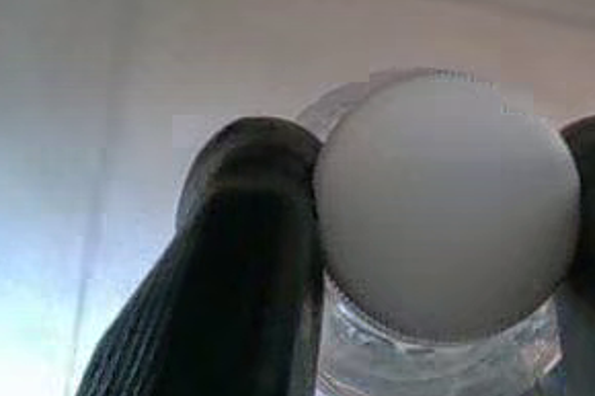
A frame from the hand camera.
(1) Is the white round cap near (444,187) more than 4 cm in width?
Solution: No.
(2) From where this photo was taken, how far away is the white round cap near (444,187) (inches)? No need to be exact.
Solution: 3
